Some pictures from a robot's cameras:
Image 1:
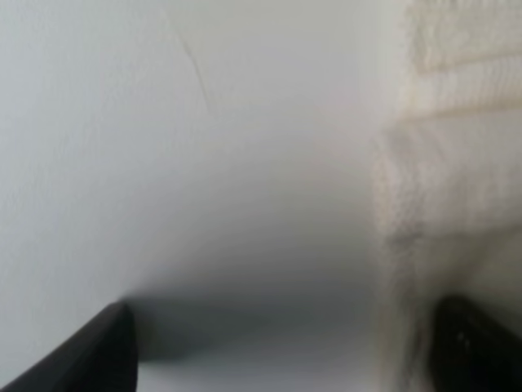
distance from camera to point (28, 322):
11 cm.
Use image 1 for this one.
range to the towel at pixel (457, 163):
9 cm.
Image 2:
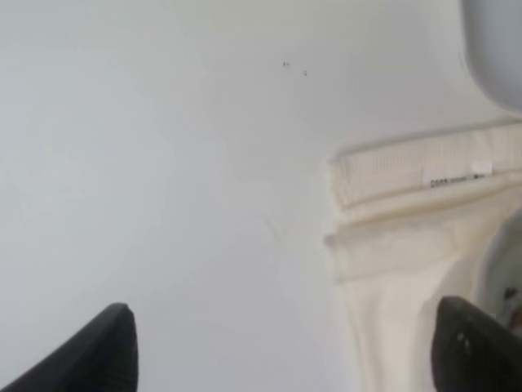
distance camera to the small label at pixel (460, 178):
22 cm.
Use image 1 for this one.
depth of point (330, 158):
10 cm.
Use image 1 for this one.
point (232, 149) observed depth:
10 cm.
